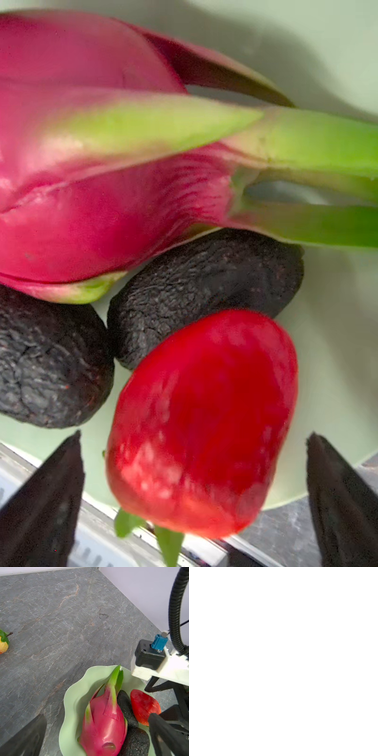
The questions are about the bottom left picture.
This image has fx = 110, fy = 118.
What is the lateral distance, with direction, from the gripper tips to the magenta dragon fruit at (104, 727)?
-> 0.7 inches to the right.
Am I, at my fingertips, closer than 2.9 inches to the pale green fruit bowl at (72, 698)?
A. Yes B. No
-> B
Tell me the distance from the camera to the magenta dragon fruit at (104, 727).
A. 7.0 inches B. 3.3 inches
-> A
Is the red strawberry at (144, 706) positioned to the left or right of the gripper in this frame?
A. right B. left
-> A
wrist view, how much up or down to line the jaws with the magenta dragon fruit at (104, 727)?
A. 3.4 inches down B. 3.4 inches up
-> A
Would the gripper still be short of the red strawberry at (144, 706) after advancing 9 inches in the direction it points?
A. No B. Yes
-> A
